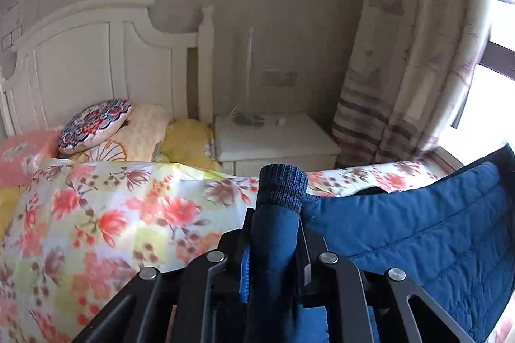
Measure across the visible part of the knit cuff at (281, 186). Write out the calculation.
Actual size ~ 2.1 cm
Endpoints: (279, 206), (285, 164)
Apparent size = sqrt((285 - 279)**2 + (206 - 164)**2) = 42 px
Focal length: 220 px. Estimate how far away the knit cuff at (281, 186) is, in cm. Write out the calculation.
Distance from the camera = focal length * actual size / apparent size = 220 * 2.1 / 42 = 11.0 cm
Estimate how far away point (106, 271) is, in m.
0.204
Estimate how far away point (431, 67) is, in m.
0.569
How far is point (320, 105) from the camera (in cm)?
123.4
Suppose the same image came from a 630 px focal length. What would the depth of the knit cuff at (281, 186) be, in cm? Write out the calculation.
Distance from the camera = focal length * actual size / apparent size = 630 * 2.1 / 42 = 31.5 cm
